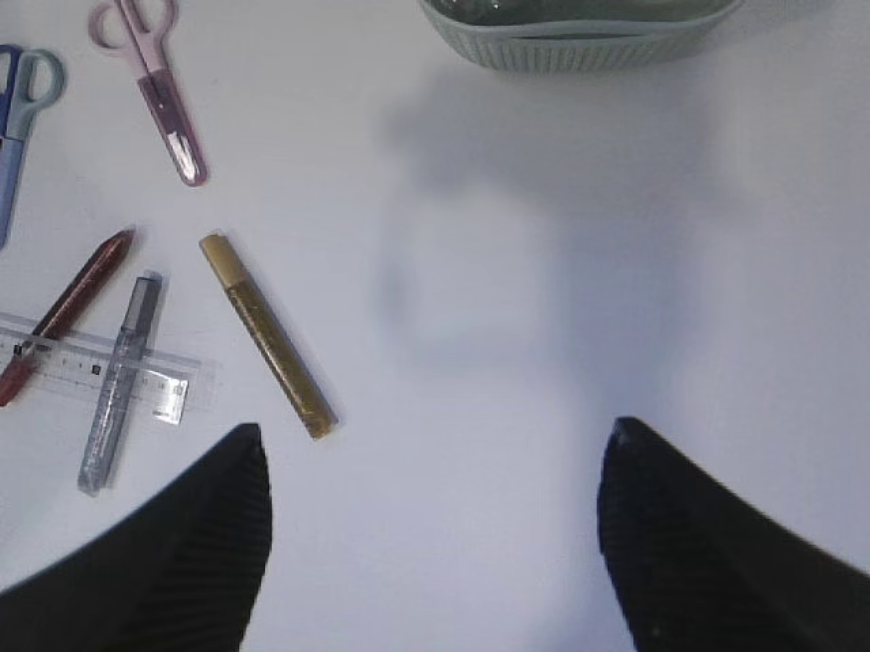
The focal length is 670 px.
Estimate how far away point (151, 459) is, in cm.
39.5
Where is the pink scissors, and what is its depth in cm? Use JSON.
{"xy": [140, 48], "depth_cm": 39.1}
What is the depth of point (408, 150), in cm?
37.4
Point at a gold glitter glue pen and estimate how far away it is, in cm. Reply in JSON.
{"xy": [279, 352], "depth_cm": 37.3}
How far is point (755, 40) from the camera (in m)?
0.348
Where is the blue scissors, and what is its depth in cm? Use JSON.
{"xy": [19, 107], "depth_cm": 39.9}
